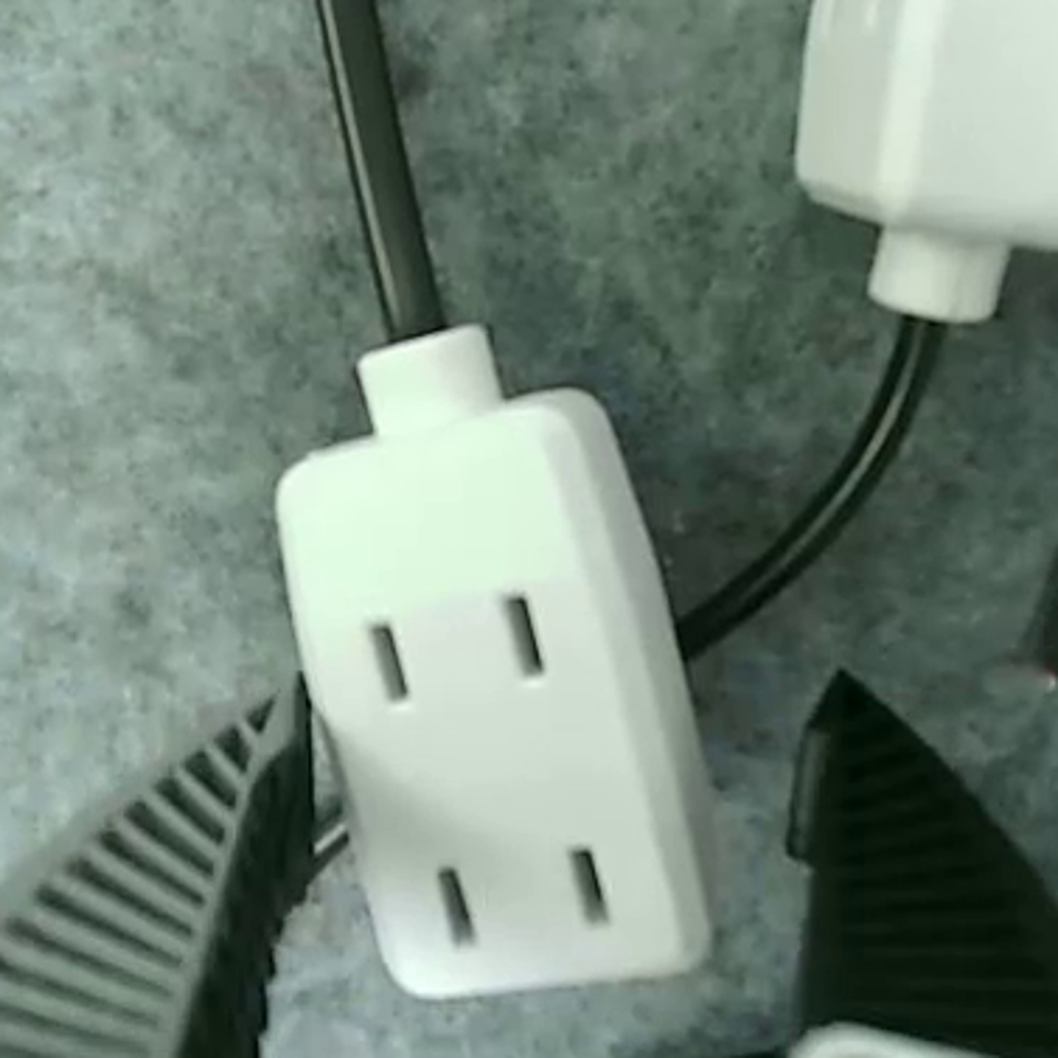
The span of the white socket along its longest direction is 5.0 centimeters.
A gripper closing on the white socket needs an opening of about 2.8 centimeters.
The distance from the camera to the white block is 8.3 centimeters.
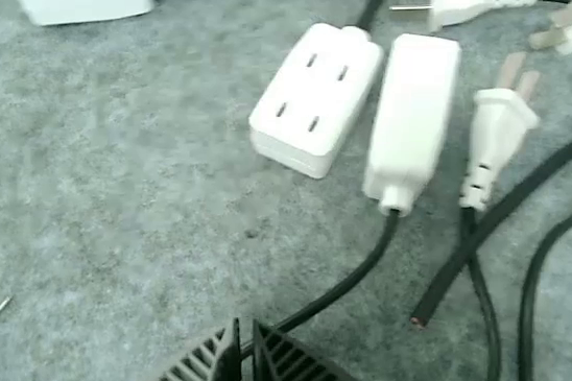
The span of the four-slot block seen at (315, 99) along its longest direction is 4.9 centimeters.
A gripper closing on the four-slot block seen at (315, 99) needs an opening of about 2.8 centimeters.
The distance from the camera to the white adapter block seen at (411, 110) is 12.8 centimeters.
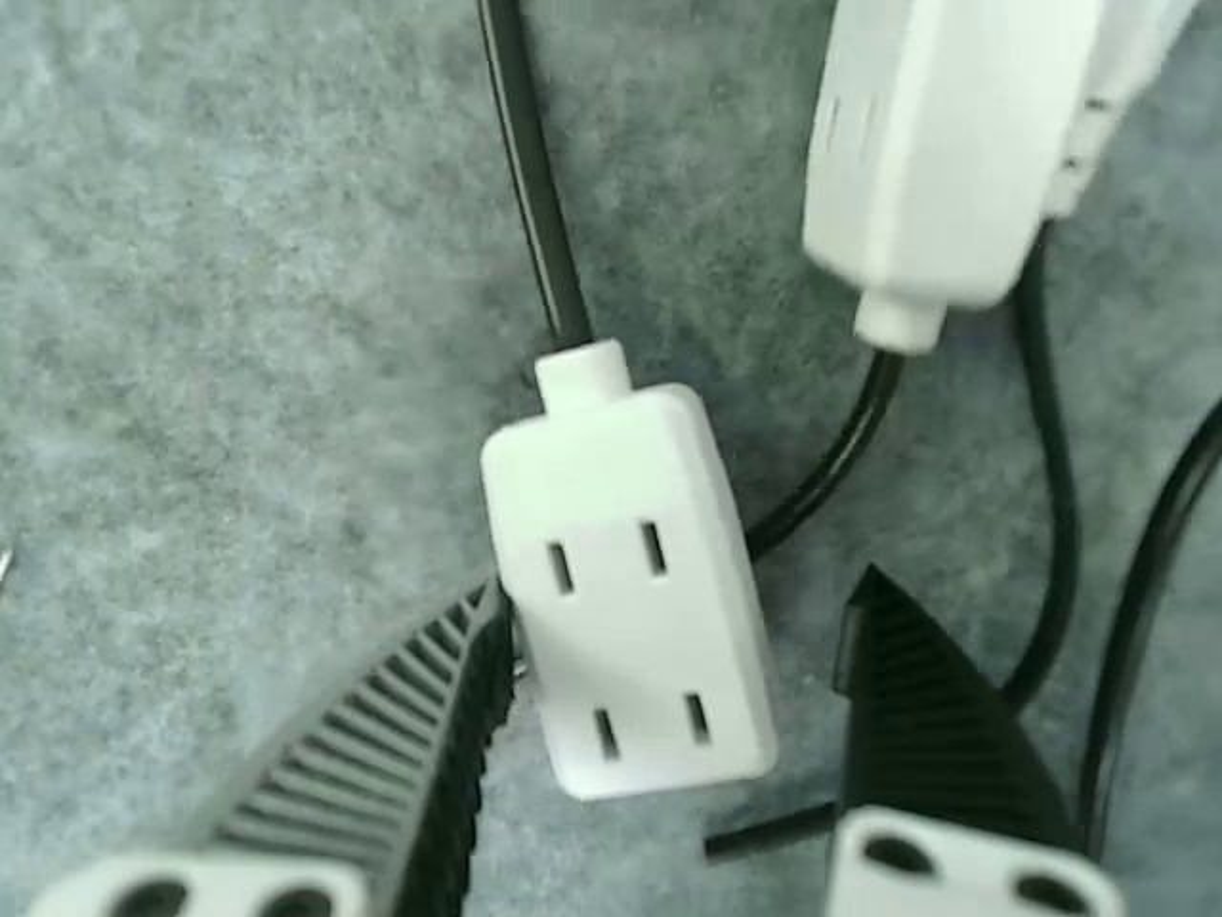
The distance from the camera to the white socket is 9.9 centimeters.
